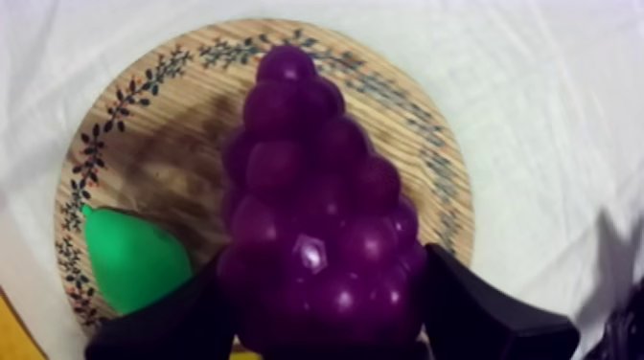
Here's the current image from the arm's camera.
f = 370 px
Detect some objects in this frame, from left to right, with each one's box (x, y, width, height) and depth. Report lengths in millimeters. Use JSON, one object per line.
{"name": "round wooden plate", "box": [55, 20, 418, 313], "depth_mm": 240}
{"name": "green toy fruit", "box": [82, 205, 111, 110], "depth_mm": 192}

